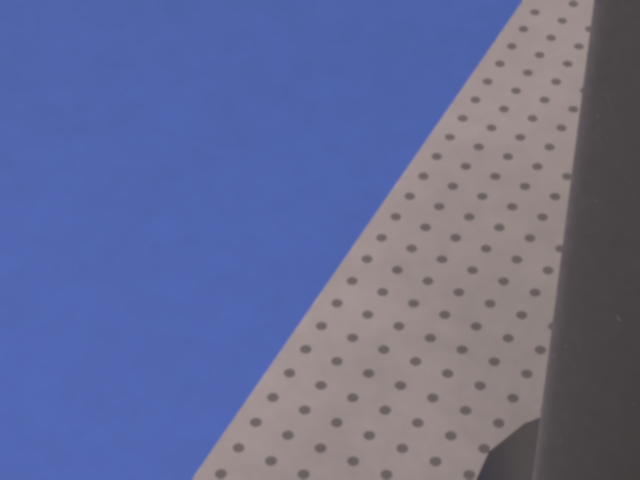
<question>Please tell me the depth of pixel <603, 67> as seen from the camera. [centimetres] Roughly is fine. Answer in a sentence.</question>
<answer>The distance between the lens and pixel <603, 67> is 58 centimeters.</answer>
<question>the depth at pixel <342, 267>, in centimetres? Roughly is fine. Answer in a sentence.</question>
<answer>Pixel <342, 267> is at a depth of 110 centimeters.</answer>
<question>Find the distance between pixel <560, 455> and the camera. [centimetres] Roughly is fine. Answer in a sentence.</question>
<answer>The camera is separated from pixel <560, 455> by 71 centimeters.</answer>
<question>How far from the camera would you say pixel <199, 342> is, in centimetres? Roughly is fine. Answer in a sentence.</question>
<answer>In camera coordinates, pixel <199, 342> has a depth of 229 centimeters.</answer>
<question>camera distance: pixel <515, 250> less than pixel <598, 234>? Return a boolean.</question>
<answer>False</answer>
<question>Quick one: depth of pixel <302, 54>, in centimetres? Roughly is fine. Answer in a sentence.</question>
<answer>The camera is separated from pixel <302, 54> by 265 centimeters.</answer>
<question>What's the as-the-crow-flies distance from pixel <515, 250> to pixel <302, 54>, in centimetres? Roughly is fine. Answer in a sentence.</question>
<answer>The distance separating pixel <515, 250> and pixel <302, 54> is roughly 156 centimeters.</answer>
